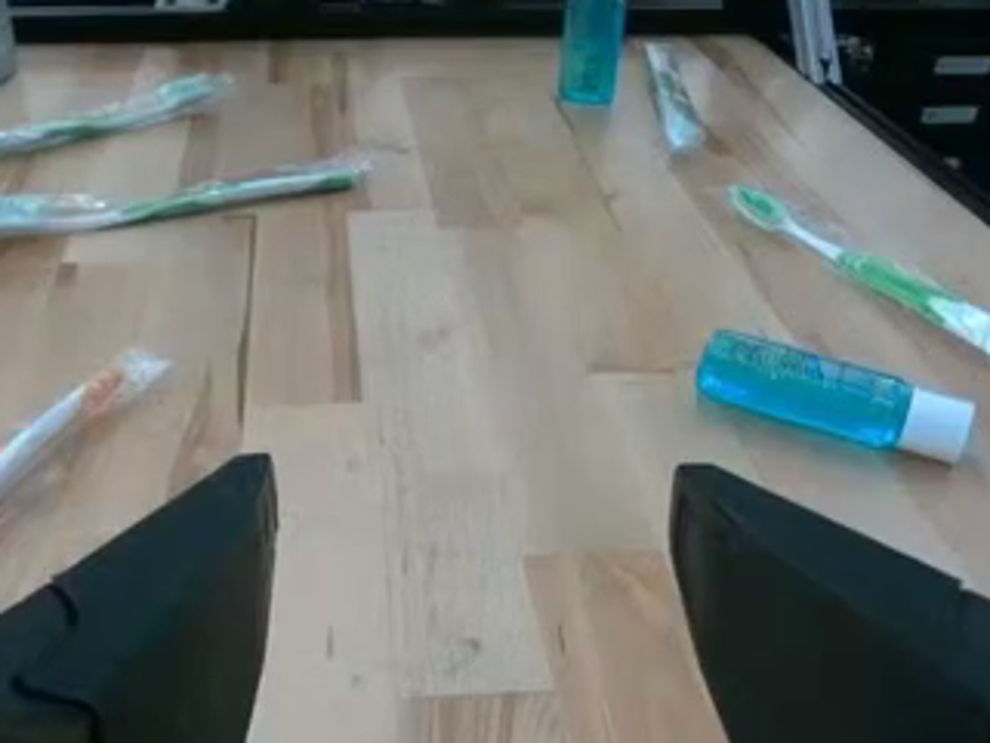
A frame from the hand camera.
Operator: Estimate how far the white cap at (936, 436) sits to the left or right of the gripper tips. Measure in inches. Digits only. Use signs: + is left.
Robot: -6.8
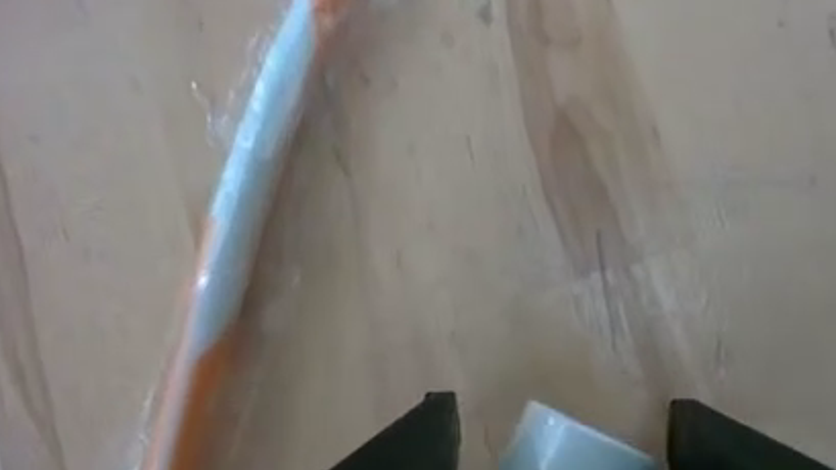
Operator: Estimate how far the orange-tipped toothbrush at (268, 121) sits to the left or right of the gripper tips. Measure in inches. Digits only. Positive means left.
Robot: 2.0
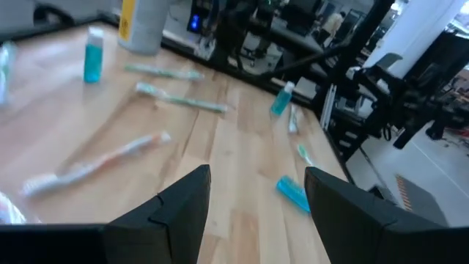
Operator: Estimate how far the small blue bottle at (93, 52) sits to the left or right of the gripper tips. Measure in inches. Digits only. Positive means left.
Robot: 10.0
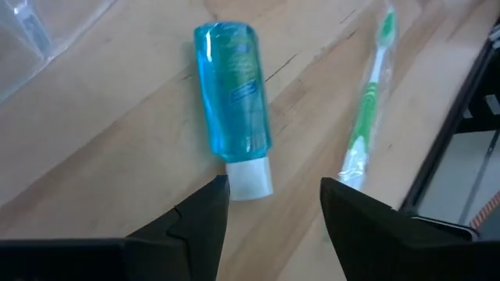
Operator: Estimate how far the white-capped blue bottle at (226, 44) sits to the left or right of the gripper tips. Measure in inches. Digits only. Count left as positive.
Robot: 0.9
